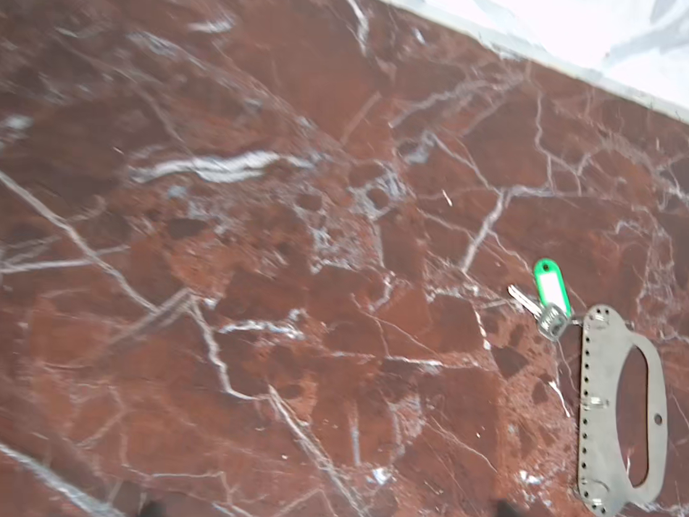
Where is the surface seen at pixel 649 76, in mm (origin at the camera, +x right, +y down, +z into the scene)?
(314, -173, 456)

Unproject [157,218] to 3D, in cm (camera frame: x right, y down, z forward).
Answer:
(-12.7, -2.4, 27.9)

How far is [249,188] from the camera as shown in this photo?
303 millimetres

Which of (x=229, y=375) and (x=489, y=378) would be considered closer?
(x=229, y=375)

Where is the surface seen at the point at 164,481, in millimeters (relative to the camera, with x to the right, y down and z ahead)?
(-108, 125, 237)

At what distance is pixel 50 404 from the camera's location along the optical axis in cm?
23.2

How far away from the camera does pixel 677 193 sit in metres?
0.416

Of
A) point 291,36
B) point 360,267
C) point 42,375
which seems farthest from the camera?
point 291,36

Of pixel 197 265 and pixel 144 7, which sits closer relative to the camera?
pixel 197 265

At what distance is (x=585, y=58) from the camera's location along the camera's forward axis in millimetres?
450

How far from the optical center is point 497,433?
0.988 feet

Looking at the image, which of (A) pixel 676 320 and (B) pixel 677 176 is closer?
(A) pixel 676 320

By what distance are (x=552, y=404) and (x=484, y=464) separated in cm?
7.3

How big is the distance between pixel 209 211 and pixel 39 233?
0.105m

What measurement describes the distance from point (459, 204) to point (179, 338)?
235mm

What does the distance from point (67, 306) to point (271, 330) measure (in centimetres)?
12.7

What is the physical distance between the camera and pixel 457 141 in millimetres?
363

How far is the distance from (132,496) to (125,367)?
0.071 metres

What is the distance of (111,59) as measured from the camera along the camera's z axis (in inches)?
11.88

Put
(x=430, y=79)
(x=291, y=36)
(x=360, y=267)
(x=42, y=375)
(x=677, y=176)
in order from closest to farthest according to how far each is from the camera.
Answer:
(x=42, y=375) < (x=360, y=267) < (x=291, y=36) < (x=430, y=79) < (x=677, y=176)

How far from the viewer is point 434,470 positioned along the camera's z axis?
0.282 metres

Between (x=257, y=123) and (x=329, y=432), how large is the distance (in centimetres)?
21.6

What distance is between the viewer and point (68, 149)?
27.6cm
